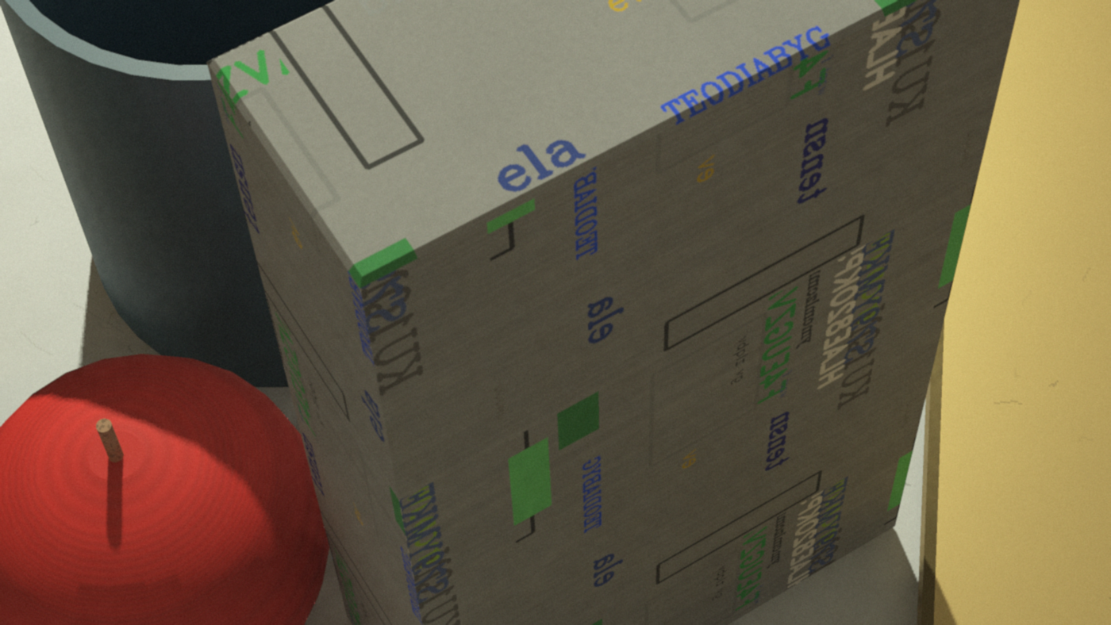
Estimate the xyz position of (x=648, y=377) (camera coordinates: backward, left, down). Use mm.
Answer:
(-310, -13, 9)

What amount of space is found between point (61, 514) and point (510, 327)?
0.11 m

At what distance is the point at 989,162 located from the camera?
1.459ft

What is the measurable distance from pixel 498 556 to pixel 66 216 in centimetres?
16.9

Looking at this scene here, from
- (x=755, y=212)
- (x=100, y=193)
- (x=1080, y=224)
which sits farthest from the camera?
(x=1080, y=224)

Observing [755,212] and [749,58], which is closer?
[749,58]

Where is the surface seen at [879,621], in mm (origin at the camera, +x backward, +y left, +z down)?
(-406, -59, 56)

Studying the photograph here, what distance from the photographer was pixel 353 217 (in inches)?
10.06

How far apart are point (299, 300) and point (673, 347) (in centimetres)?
5.3

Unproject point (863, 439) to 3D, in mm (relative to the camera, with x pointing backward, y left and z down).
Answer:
(-372, -52, 21)

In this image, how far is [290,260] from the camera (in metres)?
0.28

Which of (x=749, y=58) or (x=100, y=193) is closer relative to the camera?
(x=749, y=58)

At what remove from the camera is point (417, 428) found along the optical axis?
0.28 m

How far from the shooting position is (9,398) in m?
0.43

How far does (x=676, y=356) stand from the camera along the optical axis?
1.016 ft

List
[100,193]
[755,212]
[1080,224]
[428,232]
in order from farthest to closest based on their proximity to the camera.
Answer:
[1080,224]
[100,193]
[755,212]
[428,232]

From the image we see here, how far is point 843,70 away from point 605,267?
0.04m

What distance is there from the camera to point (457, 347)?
0.27 meters

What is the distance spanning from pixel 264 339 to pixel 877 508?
118 millimetres

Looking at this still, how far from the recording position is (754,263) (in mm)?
301

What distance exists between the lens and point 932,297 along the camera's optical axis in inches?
13.52

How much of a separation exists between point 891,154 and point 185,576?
136mm
